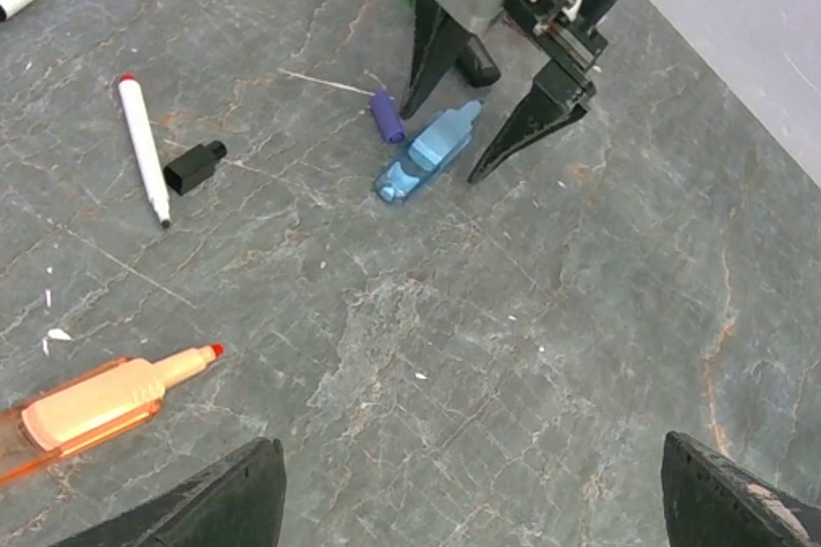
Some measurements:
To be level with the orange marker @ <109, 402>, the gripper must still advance 8.0 centimeters.
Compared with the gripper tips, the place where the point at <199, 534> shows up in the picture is lower.
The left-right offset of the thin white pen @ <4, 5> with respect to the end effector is 21.9 centimeters left.
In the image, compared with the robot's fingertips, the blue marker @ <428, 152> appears higher.
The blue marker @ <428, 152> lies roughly 29.2 centimeters from the fingertips.
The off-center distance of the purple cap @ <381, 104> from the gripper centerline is 5.5 centimeters left.
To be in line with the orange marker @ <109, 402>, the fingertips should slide 14.0 centimeters left.
